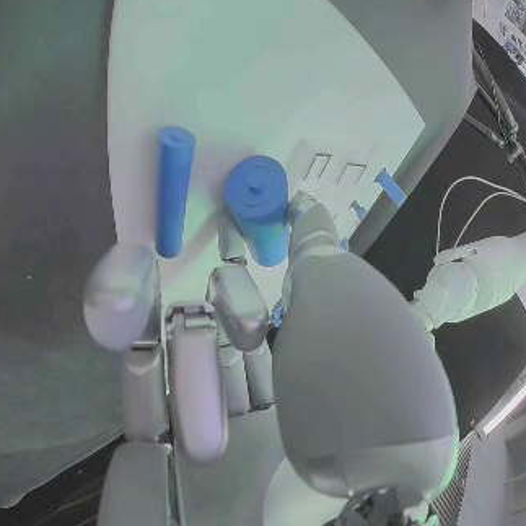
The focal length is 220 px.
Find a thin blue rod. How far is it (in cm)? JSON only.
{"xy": [173, 189], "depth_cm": 7.8}
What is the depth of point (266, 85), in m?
0.09
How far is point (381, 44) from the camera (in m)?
0.11
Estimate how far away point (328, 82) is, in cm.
10.7
